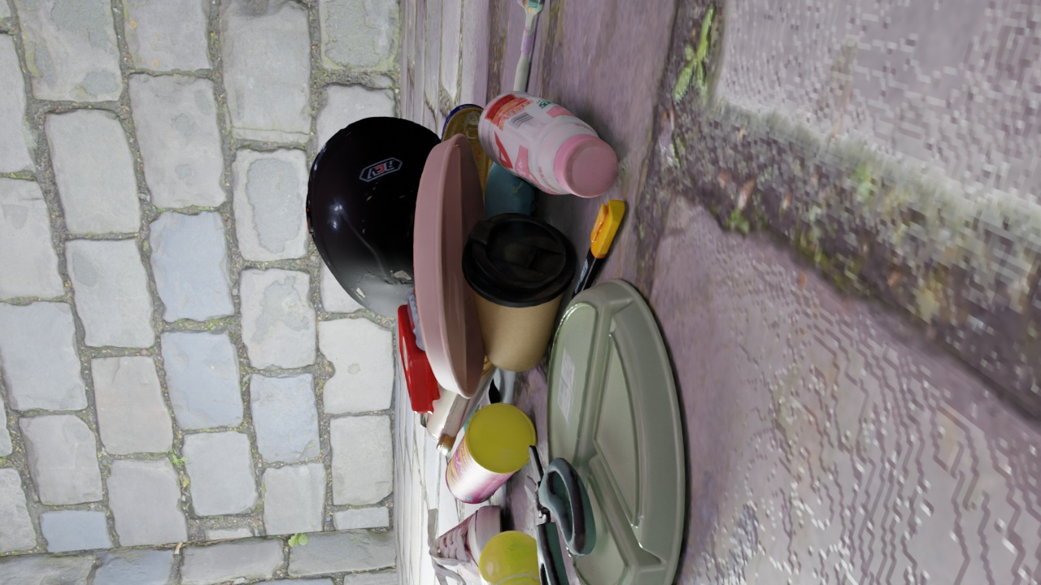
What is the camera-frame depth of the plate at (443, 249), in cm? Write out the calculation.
Edge pixels: (456, 134), (460, 396)
Actual size across the line of sight ≈ 23.0 cm
Size in the image = sqrt((460 - 456)^2 + (396 - 134)^2) = 262 px
Focal length ≈ 750 px
Distance from the camera = focal length * actual size / size in the image = 750 * 23.0 / 262 = 65.8 cm
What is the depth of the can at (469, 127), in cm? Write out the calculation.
Edge pixels: (467, 103), (481, 193)
Actual size across the line of sight ≈ 11.2 cm
Size in the image = sqrt((481 - 467)^2 + (193 - 103)^2) = 91 px
Distance from the camera = focal length * actual size / size in the image = 750 * 11.2 / 91 = 92.3 cm
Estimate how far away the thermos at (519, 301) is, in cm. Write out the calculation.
Edge pixels: (519, 213), (519, 372)
Actual size across the line of sight ≈ 13.7 cm
Size in the image = 372 - 213 = 159 px
Distance from the camera = focal length * actual size / size in the image = 750 * 13.7 / 159 = 64.6 cm
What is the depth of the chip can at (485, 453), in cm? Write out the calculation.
Edge pixels: (450, 492), (527, 415)
Actual size across the line of sight ≈ 12.2 cm
Size in the image = sqrt((527 - 450)^2 + (492 - 415)^2) = 109 px
Distance from the camera = focal length * actual size / size in the image = 750 * 12.2 / 109 = 83.9 cm
